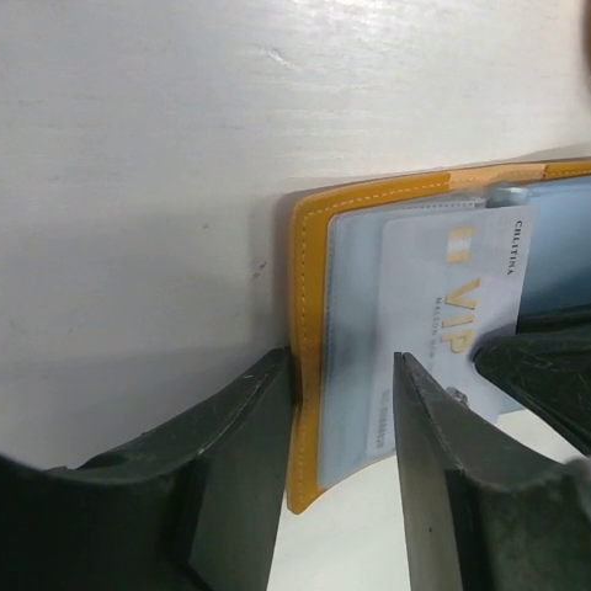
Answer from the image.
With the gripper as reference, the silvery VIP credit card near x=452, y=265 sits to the right.
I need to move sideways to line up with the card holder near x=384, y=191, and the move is 1.1 cm to the right.
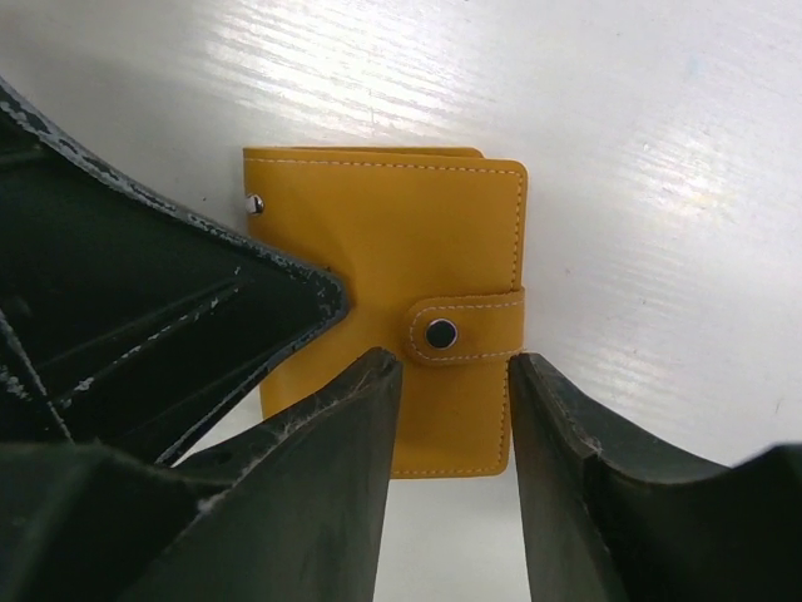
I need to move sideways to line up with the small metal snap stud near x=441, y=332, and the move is 0.4 cm to the left.
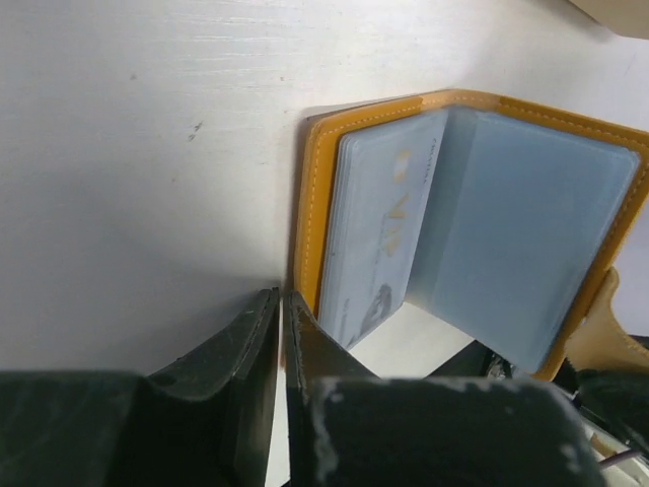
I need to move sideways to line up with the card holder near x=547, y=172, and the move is 9.1 cm to the right.
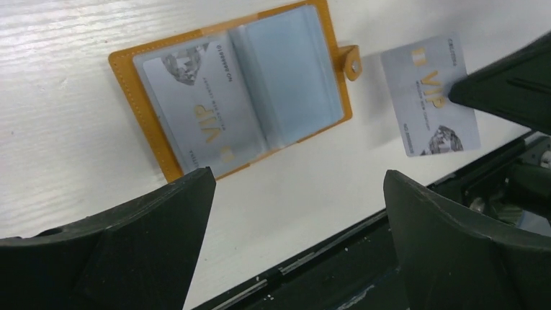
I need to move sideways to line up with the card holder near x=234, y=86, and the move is 4.9 cm to the left.
